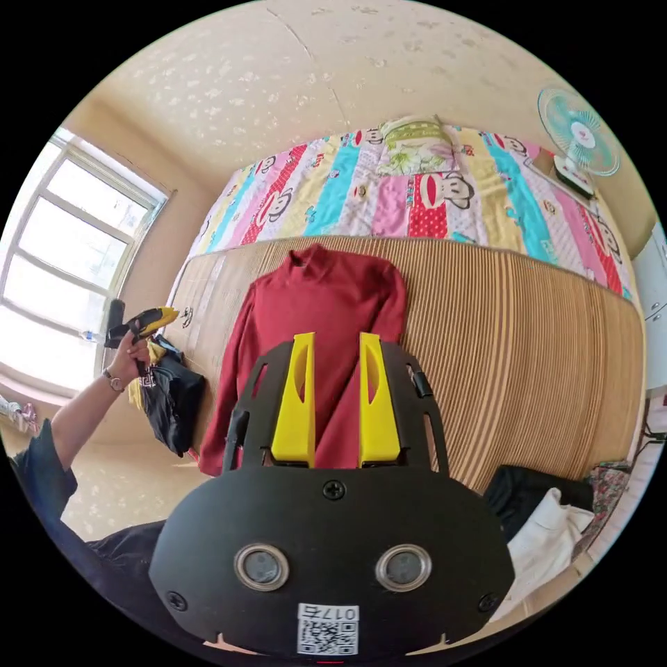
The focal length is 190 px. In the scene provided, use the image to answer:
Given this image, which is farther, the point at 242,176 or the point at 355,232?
the point at 242,176

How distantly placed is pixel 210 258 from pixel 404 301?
0.938 metres

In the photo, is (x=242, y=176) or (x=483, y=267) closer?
(x=483, y=267)

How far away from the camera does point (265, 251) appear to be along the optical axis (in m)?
0.647

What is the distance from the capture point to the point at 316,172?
680 mm

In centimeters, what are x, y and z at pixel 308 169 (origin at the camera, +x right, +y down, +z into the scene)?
(-12.5, -79.7, 70.7)

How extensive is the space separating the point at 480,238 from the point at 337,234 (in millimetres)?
410

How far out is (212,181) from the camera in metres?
1.138

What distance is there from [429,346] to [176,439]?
0.884 metres

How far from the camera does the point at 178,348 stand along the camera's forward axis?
76.5 cm

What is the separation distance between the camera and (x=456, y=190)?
425mm

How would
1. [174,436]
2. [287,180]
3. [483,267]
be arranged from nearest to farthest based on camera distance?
[483,267] < [174,436] < [287,180]

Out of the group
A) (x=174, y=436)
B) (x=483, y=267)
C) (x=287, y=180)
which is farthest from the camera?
(x=287, y=180)

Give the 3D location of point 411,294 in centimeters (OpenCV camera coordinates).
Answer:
(17.6, -10.3, 42.3)

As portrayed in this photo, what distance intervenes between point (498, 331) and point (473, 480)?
31.7 cm

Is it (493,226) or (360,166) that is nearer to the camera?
(493,226)

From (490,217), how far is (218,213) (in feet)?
4.561

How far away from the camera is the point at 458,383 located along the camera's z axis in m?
0.342

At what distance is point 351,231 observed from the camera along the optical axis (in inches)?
21.08

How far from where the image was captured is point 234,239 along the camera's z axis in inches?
30.53

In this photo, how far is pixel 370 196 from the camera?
0.552m

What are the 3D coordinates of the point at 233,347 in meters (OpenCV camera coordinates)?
(-0.307, 0.024, 0.542)

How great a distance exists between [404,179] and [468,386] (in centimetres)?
67.4
